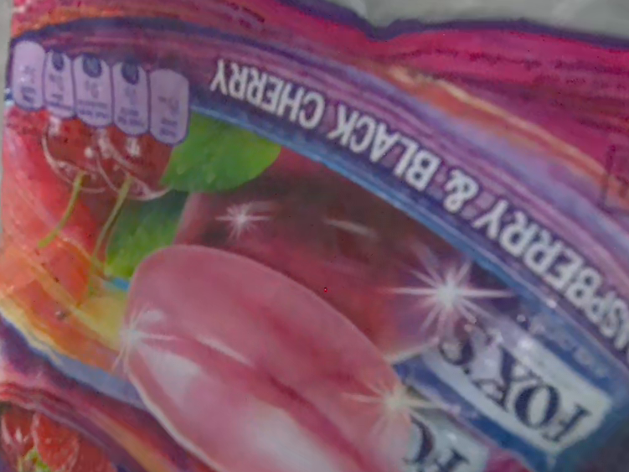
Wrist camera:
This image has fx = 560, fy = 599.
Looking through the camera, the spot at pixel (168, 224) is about 92 mm away.
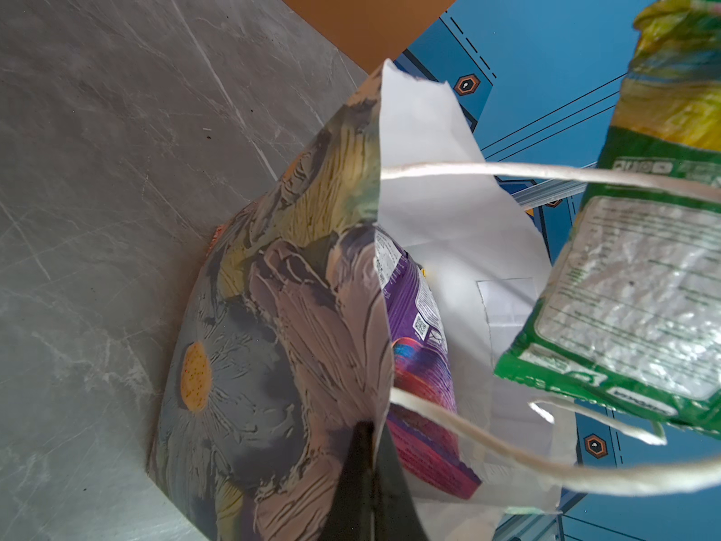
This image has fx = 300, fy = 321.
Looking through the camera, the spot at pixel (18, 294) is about 225 mm away.
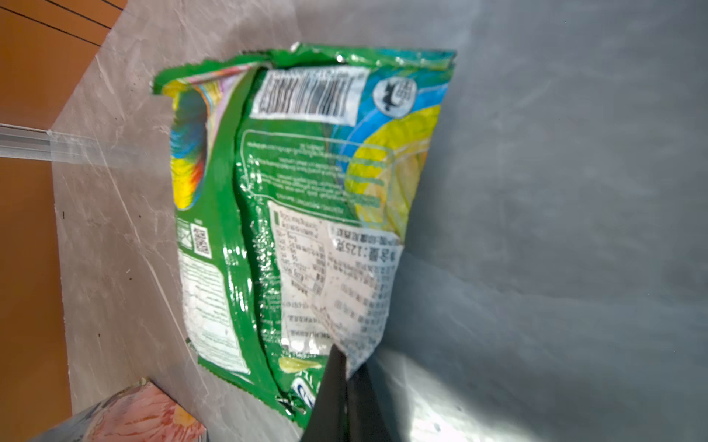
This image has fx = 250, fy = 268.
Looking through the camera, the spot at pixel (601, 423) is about 68 mm away.
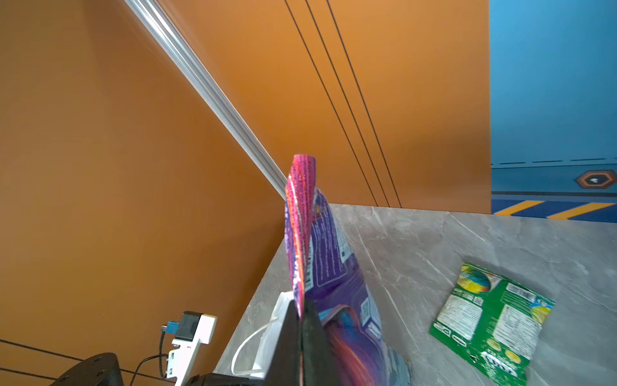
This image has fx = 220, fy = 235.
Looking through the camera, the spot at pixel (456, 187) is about 510 mm away.
